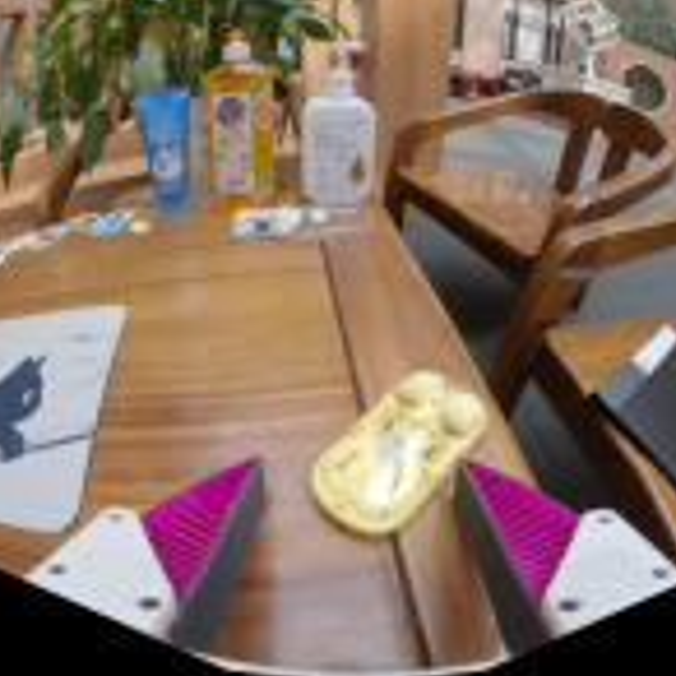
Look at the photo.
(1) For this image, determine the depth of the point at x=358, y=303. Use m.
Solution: Roughly 0.318 m.
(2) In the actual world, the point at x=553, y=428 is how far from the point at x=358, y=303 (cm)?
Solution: Roughly 80.9 cm.
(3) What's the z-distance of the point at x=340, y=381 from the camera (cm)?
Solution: About 25.6 cm.
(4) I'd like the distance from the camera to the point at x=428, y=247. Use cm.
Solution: 157.7 cm, roughly.
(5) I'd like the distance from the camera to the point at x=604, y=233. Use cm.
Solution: Roughly 47.3 cm from the viewpoint.
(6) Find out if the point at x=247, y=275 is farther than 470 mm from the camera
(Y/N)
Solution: N
